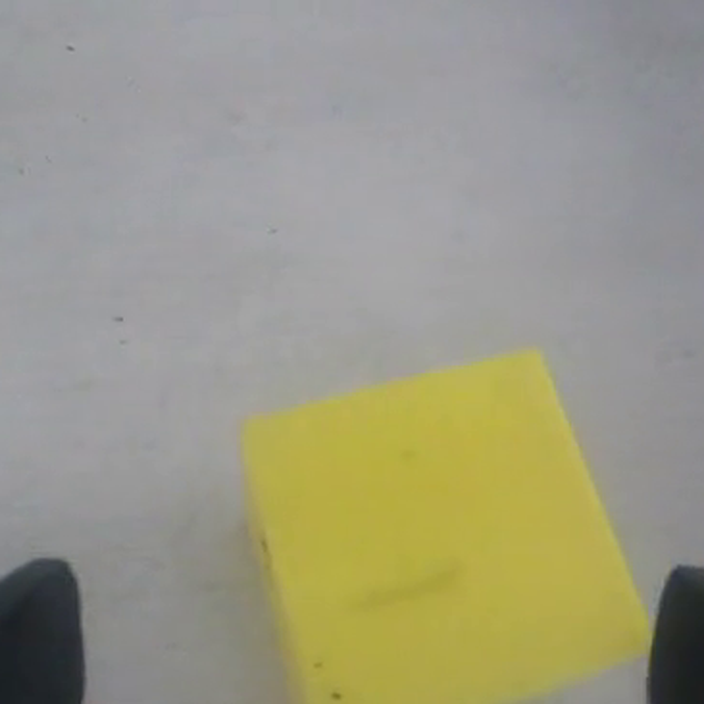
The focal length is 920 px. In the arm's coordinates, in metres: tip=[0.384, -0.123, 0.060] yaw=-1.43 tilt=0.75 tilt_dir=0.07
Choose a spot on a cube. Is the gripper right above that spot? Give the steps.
Cube: at (449, 578)
Spot straight below the gripper: (349, 673)
Gap right in the image ≈ 0.018 m
Gap up in the image ≈ 0.017 m
Image right, in the arm's axes = (cos(yaw), sin(yaw)) = (cos(-1.43), sin(-1.43)) = (0.140, -0.990)
Image up, in the arm's axes = (-sin(yaw), cos(yaw)) = (0.990, 0.140)
Move = gap right × image right + gap up × image up = 0.018 × (0.140, -0.990) + 0.017 × (0.990, 0.140) = (0.019, -0.015) m
Goal = tip + move = (0.384, -0.123) + (0.019, -0.015) = (0.403, -0.138) m
Distance to move = √(0.019² + (-0.015)²) = 0.024 m
Lined up (within 0.02 m)? 0.024 ≥ 0.02, so no
